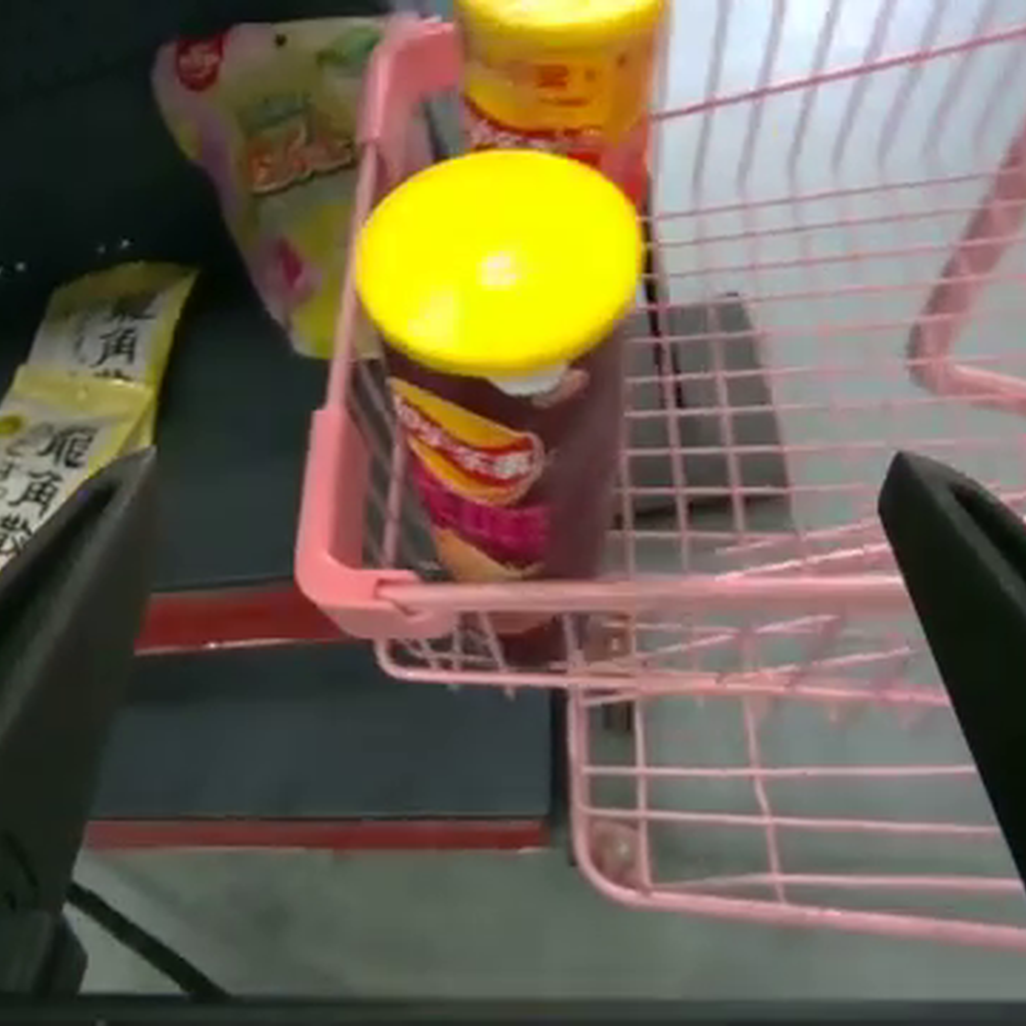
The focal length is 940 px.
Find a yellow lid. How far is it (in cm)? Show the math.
Location: (500, 243)
Endpoints: (357, 263), (639, 263)
Size in the image = 639 − 357 = 282 px
True size ≈ 6.5 cm
Depth = focal length × true size / size in the image = 940 × 6.5 / 282 = 21.7 cm
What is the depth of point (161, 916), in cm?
100.2
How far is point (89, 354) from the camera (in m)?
0.69
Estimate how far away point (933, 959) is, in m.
0.81
